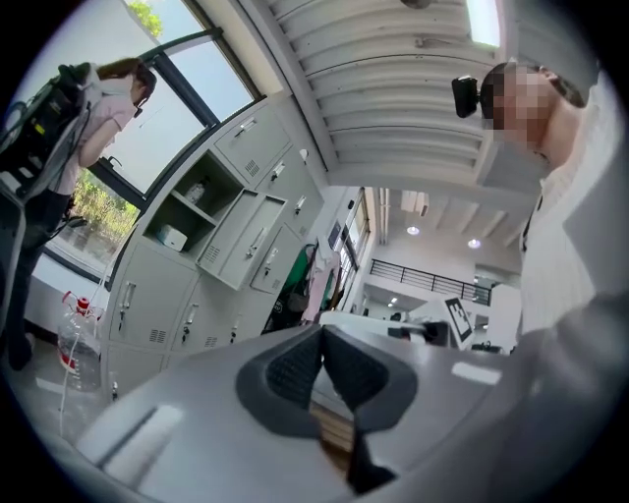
Q1. How far away does the railed gallery at [431, 280] sit from the point where this was shot? Answer in meters. Leave out the unit.
A1. 3.7

Q2. How far away does the surface at [417, 274] sit from the point where this was shot? Answer in meters. Leave out the unit.
A2. 4.0

Q3. How far away does the surface at [223, 292] sit from the point where this was shot? Answer in meters. Leave out the unit.
A3. 0.7

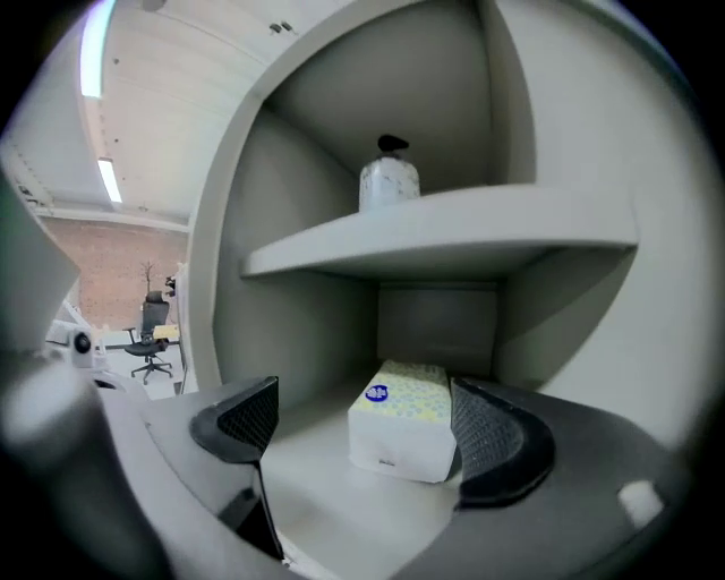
Q4. How far away does the white tissue pack at [402, 436] sit from the point where this was shot? Answer in meters. Leave out the unit.
A4. 0.1

Q5. How far away does the surface at [378, 318] sit from the point where this was shot? Answer in meters. Leave out the unit.
A5. 0.5

Q6. How far away does the surface at [329, 360] sit from the point where this was shot? Answer in meters. Leave out the unit.
A6. 0.3

